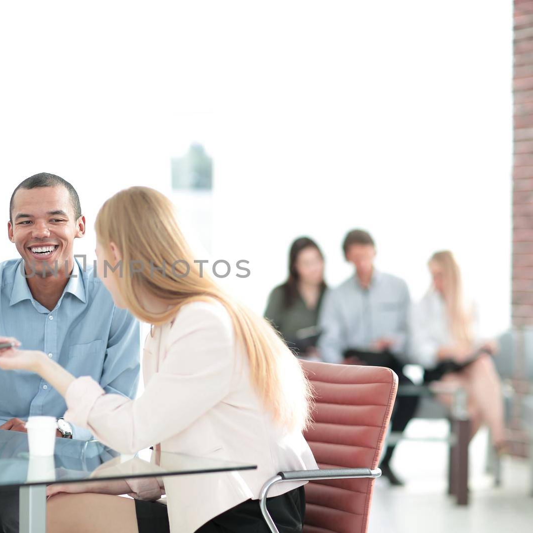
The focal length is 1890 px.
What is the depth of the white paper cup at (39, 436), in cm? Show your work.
Endpoints: (41, 415), (41, 457)
Actual size ≈ 7.3 cm
Apparent size = 457 - 415 = 42 px
Distance = focal length · actual size / apparent size = 1890 · 7.3 / 42 = 328.5 cm
